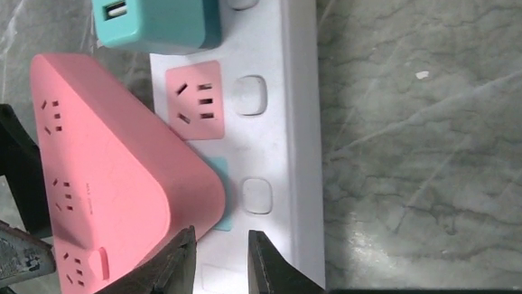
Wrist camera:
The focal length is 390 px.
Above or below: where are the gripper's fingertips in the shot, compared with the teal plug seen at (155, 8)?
The gripper's fingertips appear below the teal plug seen at (155, 8) in the shot.
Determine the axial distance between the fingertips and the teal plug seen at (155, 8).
I'd say 4.9 cm.
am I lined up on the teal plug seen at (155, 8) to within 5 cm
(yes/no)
no
